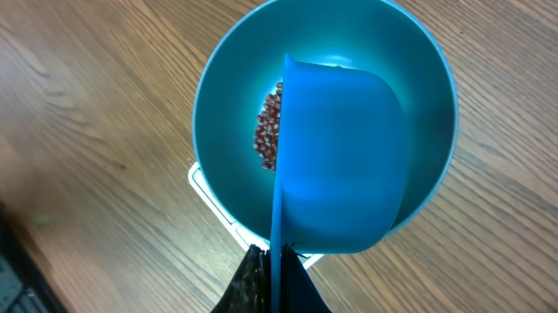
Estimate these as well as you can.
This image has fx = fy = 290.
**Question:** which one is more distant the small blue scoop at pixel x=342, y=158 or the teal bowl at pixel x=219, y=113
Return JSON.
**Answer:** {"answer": "teal bowl"}

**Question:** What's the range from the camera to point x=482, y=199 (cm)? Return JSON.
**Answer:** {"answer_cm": 24.2}

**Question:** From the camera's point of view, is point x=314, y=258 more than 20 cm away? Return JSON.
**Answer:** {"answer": true}

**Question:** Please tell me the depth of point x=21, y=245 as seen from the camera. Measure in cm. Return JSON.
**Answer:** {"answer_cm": 39.6}

